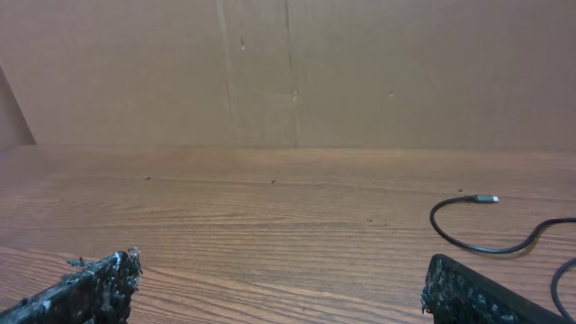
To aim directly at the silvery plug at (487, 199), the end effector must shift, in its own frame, down.
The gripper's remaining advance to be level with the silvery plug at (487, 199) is 0.281 m.
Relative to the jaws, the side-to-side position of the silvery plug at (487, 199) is 0.284 m to the right.
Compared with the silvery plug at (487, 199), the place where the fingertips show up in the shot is lower.
